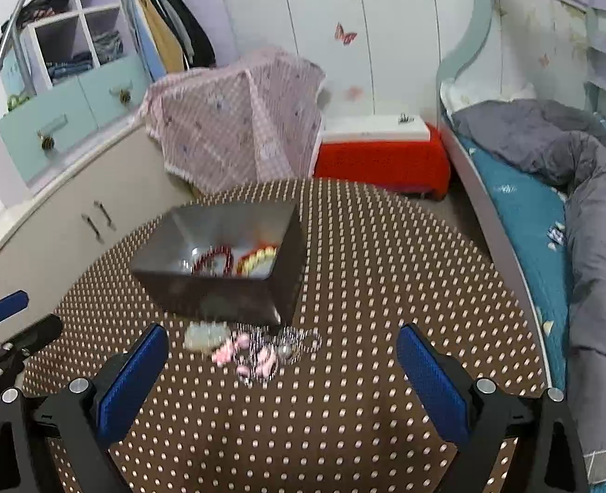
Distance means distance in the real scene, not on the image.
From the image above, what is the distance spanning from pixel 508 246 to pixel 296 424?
74.9 centimetres

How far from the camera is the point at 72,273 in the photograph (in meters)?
0.654

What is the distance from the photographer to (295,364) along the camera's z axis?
20.8 cm

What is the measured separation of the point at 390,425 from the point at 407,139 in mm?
1340

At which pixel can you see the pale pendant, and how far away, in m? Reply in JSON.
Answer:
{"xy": [201, 335], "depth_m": 0.231}

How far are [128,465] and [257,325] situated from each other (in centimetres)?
17.1

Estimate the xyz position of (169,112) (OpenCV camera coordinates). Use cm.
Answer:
(-51.0, -52.5, 94.0)

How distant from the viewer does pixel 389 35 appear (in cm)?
115.0

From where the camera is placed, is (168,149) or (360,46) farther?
(360,46)

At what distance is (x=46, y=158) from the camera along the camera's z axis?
0.598 metres

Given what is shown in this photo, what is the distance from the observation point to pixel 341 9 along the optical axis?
3.598 ft

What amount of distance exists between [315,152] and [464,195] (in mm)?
870

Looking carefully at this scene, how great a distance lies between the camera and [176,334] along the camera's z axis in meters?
0.244

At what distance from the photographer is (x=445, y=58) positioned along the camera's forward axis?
1.152m

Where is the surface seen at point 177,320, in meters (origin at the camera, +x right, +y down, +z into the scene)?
(-0.123, 0.073, 0.257)

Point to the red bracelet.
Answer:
(209, 256)

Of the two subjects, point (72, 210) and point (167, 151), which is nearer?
point (72, 210)

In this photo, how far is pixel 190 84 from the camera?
88.6 centimetres

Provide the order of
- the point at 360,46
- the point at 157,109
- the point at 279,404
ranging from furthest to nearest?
1. the point at 360,46
2. the point at 157,109
3. the point at 279,404
